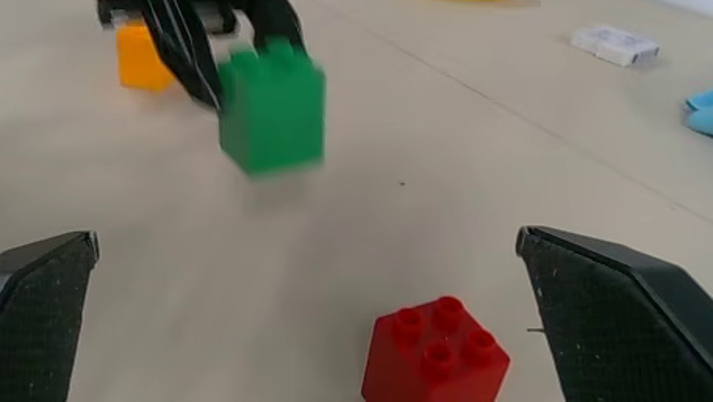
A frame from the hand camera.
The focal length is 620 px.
- depth reading for the red cube at 435,377 (m): 0.181
- the held green cube at 271,108 width across (m): 0.043
- the held green cube at 271,108 z-depth (m): 0.238
